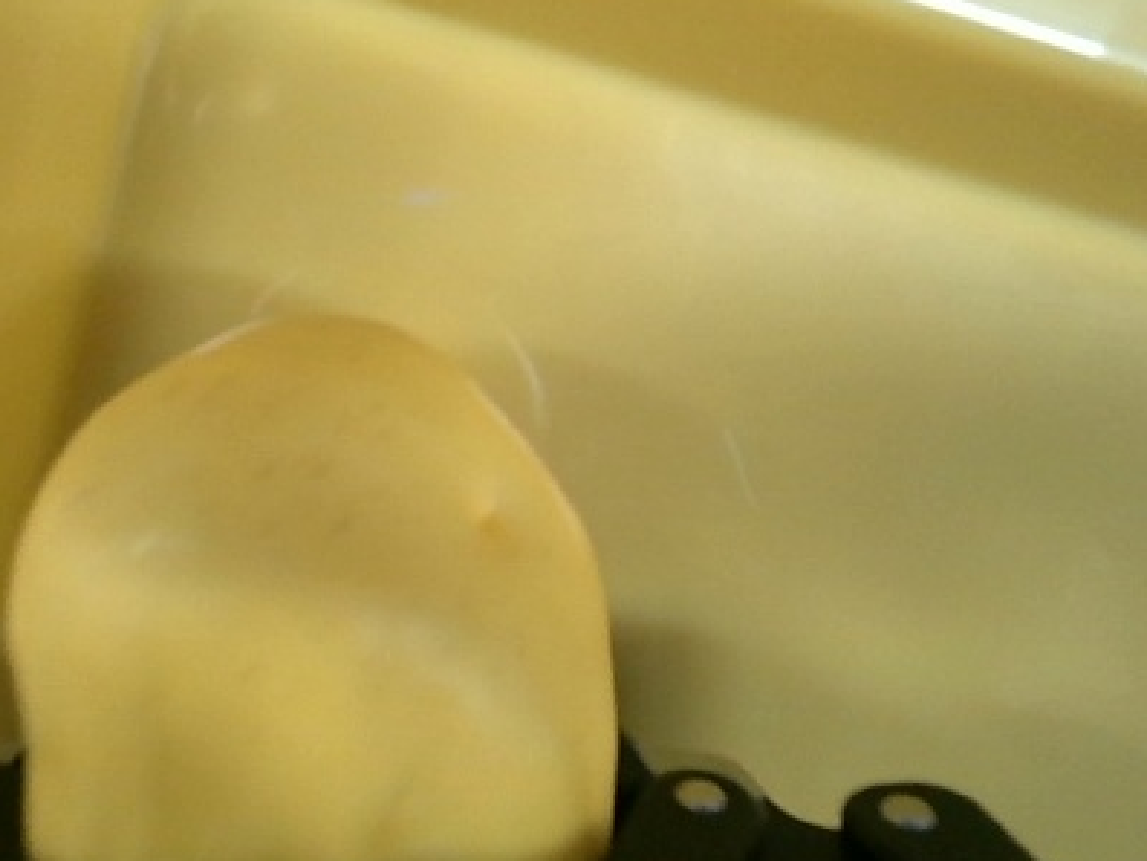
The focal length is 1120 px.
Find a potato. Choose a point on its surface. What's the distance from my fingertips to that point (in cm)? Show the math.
Where the fingertips would meet: at (351, 733), depth ~ 16.4 cm
Potato: at (313, 660), depth ~ 9.8 cm
Forward = object depth - fingertip depth = 9.8 - 16.4 = -6.6 cm
Right of the fingertips ~ 0.1 cm
Down from the fingertips ~ -3.2 cm
Straight-line distance = sqrt(forward**2 + right**2 + down**2) = sqrt((-6.6)**2 + 0.1**2 + (-3.2)**2) = 7.3 cm
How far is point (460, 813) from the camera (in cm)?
9.6
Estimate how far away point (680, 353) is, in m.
0.158
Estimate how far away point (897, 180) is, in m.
0.153
